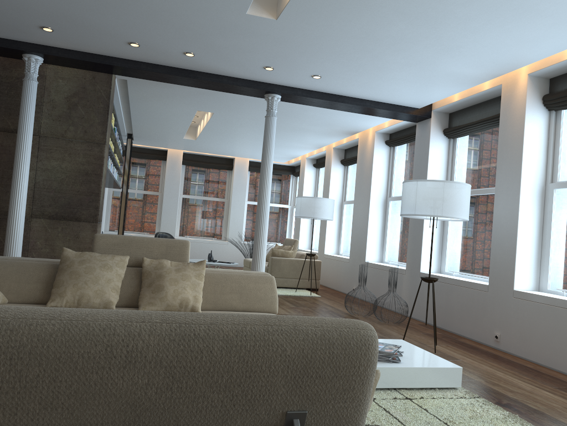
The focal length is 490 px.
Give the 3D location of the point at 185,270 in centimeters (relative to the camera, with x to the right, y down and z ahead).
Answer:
(-79, 47, 398)

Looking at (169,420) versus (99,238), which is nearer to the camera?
(169,420)

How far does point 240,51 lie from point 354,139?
471cm

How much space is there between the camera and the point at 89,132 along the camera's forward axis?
620 cm

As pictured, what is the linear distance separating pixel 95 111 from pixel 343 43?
3.29m

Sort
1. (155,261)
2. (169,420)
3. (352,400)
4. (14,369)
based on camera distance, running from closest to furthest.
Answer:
(14,369) < (169,420) < (352,400) < (155,261)

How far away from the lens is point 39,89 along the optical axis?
19.8ft

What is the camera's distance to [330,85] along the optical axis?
20.6 ft

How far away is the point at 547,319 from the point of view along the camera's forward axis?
4766 mm

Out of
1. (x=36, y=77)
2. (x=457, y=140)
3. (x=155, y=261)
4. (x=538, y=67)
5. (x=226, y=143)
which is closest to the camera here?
(x=155, y=261)

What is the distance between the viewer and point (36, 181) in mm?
6019

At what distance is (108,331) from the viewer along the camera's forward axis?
2.37 ft

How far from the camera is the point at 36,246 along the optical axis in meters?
6.01

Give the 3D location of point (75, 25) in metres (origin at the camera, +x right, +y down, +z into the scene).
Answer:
(-2.12, -1.91, 5.01)

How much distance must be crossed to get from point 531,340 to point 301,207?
449 centimetres

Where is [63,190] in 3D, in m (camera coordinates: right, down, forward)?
(-2.73, -0.28, 6.10)

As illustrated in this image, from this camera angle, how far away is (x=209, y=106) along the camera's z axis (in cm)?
792

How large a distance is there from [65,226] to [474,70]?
16.9 feet

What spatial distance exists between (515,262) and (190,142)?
8266mm

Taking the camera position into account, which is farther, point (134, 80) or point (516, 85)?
point (134, 80)

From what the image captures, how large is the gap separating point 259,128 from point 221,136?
1423 mm

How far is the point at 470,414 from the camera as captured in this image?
3.17m

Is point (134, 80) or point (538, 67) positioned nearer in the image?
point (538, 67)
